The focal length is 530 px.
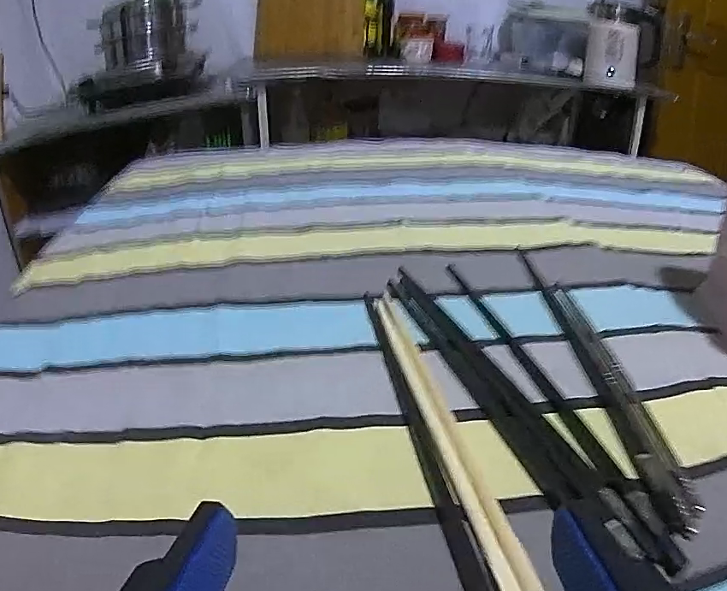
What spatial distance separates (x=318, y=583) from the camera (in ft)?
0.52

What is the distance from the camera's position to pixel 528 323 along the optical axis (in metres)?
0.29

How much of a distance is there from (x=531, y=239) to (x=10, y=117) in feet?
4.77

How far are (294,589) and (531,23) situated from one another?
160.4 cm

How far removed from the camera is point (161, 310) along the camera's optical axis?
0.31 m

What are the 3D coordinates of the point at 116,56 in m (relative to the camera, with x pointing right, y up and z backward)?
(-0.648, 0.648, -1.176)

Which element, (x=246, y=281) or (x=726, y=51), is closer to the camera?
(x=246, y=281)

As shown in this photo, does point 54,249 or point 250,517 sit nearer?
point 250,517

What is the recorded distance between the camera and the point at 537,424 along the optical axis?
217mm

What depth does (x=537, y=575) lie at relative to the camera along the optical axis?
0.16 meters

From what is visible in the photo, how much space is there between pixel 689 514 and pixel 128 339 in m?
0.30

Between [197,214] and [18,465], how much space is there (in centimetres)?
28.0

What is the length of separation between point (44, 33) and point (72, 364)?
64.85 inches

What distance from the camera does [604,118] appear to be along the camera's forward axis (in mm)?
1537

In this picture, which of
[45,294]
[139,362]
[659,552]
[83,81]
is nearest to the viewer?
[659,552]

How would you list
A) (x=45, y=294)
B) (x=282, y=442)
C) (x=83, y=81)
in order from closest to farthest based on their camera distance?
(x=282, y=442), (x=45, y=294), (x=83, y=81)

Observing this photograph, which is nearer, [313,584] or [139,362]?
[313,584]

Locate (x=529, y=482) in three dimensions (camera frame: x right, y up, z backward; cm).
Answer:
(6.7, -7.4, -19.3)

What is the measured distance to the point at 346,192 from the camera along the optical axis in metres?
0.47

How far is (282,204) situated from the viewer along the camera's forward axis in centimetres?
44.6

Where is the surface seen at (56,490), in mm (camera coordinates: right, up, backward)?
(-136, -79, -189)

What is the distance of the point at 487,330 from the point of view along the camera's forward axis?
11.15 inches

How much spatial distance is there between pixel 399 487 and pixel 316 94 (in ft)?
4.80
